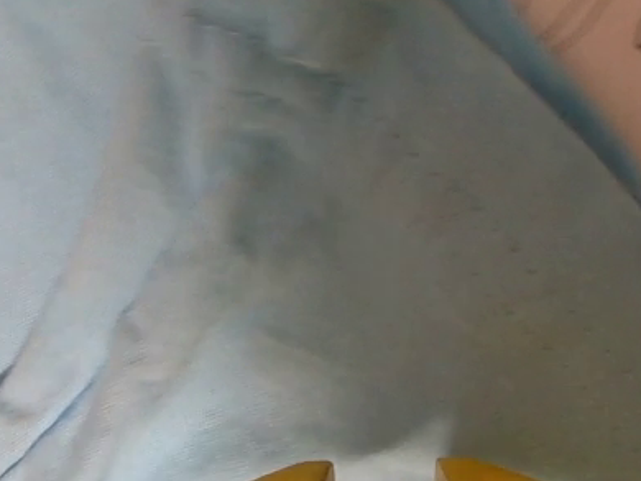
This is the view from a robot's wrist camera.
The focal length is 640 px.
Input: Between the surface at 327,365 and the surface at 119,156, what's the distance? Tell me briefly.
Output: Roughly 4.8 cm.
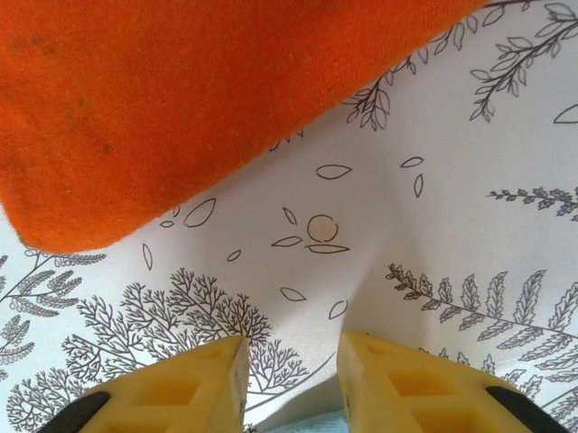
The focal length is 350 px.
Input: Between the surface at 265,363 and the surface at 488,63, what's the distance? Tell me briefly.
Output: Roughly 9.1 cm.
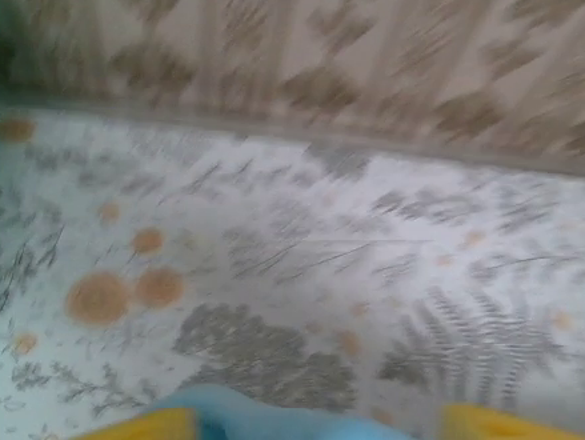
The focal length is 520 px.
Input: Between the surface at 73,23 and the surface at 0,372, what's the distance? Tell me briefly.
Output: Roughly 25.4 cm.
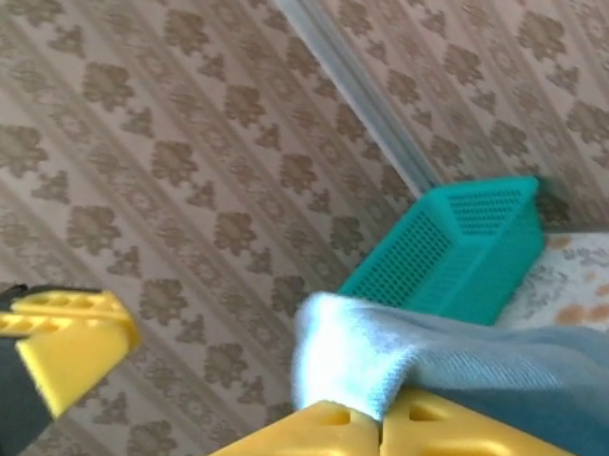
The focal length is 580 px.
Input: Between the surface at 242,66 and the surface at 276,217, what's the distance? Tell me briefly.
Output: Roughly 24.0 cm.
